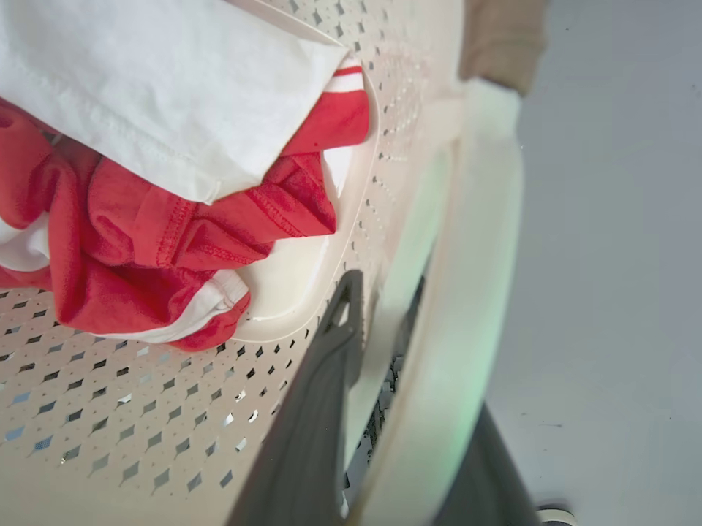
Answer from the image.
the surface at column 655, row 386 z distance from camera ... 49 centimetres
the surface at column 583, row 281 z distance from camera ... 47 centimetres
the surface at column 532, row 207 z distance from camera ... 45 centimetres
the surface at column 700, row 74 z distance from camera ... 38 centimetres
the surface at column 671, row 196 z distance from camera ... 43 centimetres
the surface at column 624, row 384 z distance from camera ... 49 centimetres
